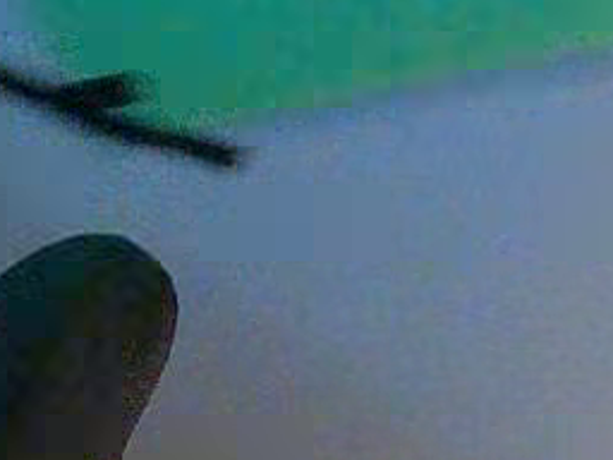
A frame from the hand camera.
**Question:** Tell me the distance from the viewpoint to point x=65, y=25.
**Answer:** ~419 mm.

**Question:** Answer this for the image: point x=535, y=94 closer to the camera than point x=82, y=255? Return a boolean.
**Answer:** False

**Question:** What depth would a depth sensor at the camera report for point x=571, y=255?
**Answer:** ~528 mm.

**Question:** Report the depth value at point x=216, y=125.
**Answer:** ~456 mm.

